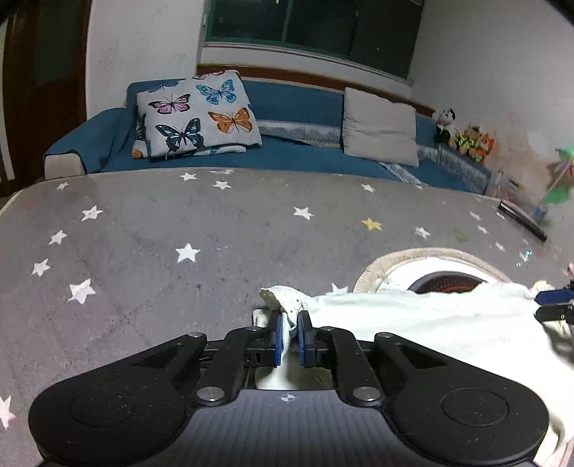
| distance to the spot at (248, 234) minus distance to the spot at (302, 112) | -131 cm |
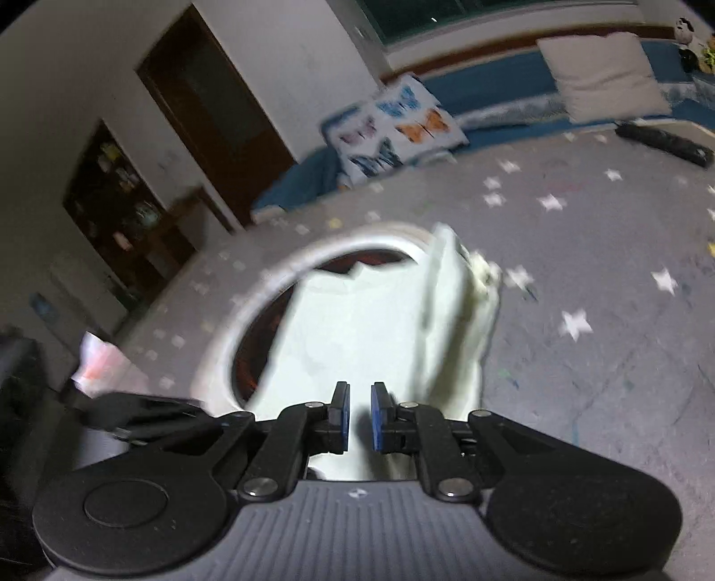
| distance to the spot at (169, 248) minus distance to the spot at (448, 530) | 290 cm |
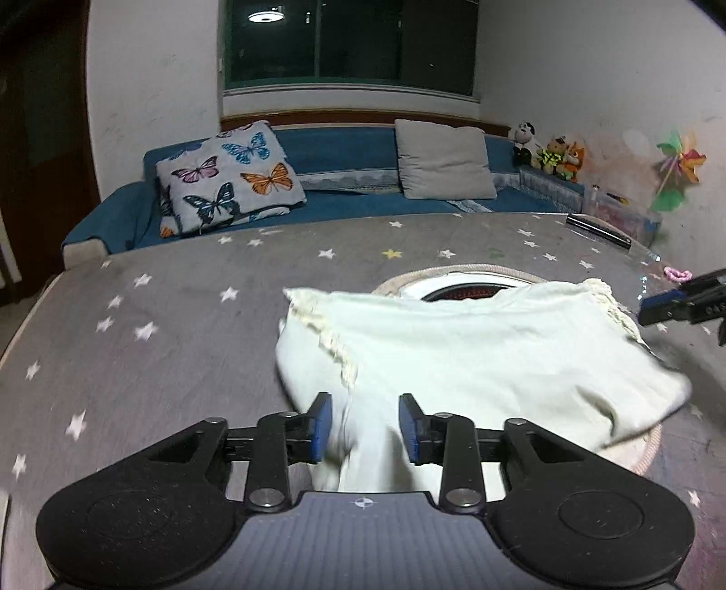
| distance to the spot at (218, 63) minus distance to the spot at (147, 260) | 92 cm |
